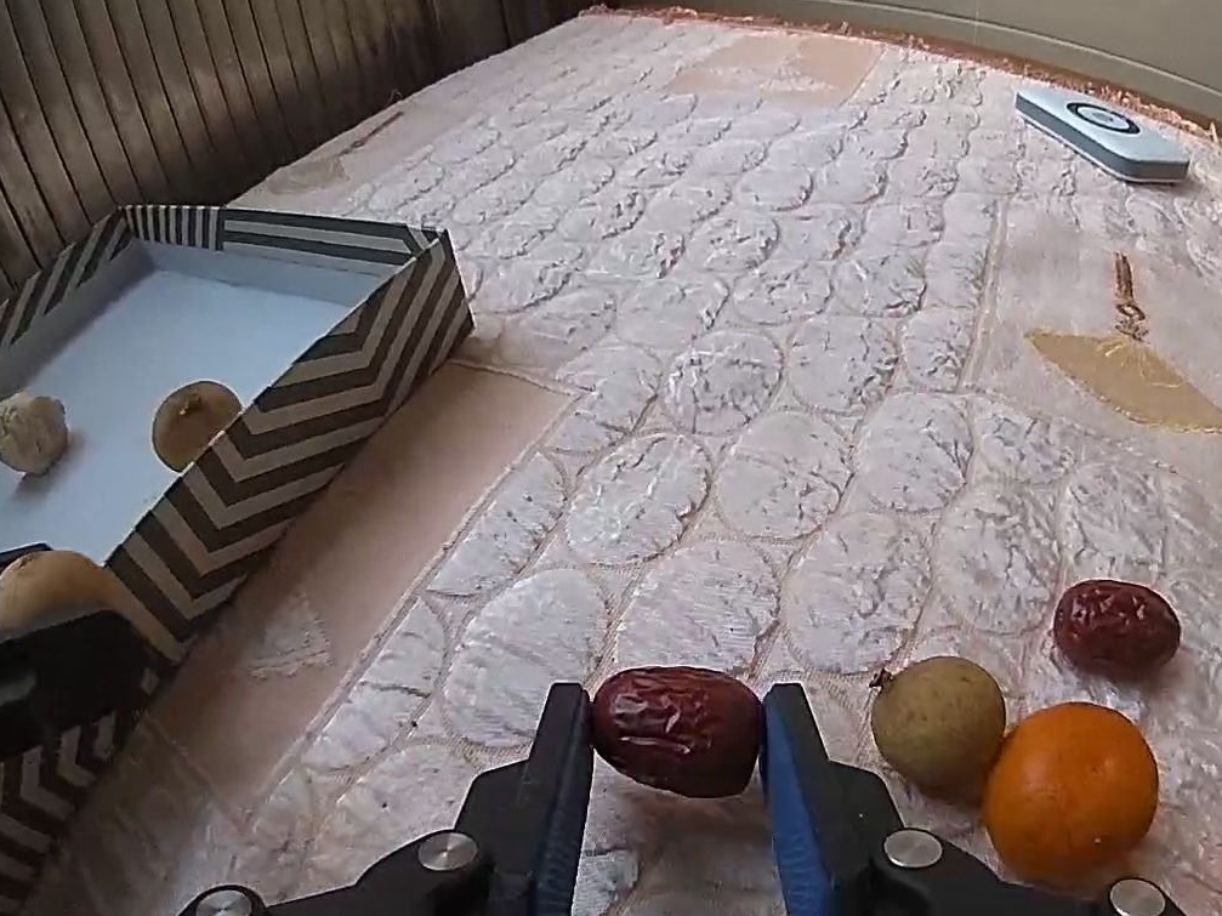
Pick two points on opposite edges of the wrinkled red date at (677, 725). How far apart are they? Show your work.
Real size ≈ 2.0 cm
Edge pixels: (677, 667), (677, 792)
Size in pixels = 792 − 667 = 125 px
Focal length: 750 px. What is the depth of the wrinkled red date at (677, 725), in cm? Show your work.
Depth = focal length × real size / size in pixels = 750 × 2.0 / 125 = 12.0 cm
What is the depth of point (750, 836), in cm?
12.3
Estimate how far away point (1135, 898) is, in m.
0.063
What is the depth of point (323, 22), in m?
0.435
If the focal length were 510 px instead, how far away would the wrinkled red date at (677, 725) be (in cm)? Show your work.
Depth = focal length × real size / size in pixels = 510 × 2.0 / 125 = 8.2 cm
